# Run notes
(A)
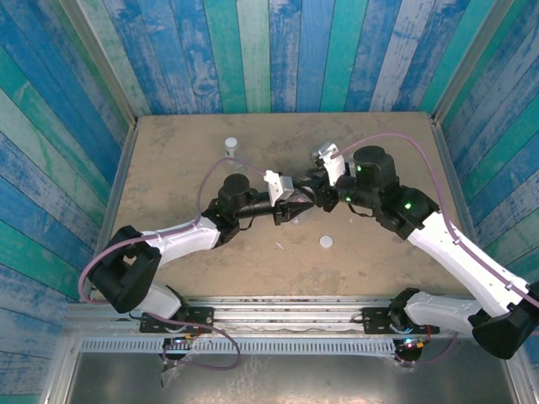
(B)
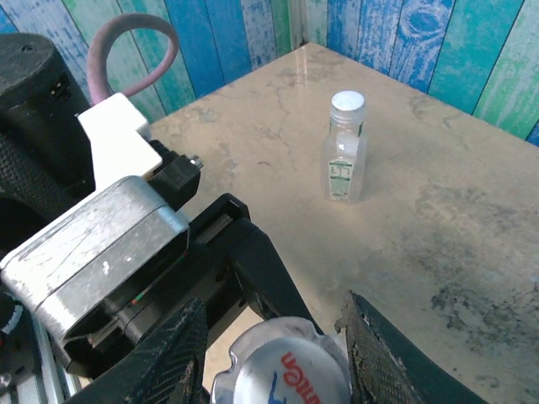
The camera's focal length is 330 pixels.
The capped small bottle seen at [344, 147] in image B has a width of 0.052 m.
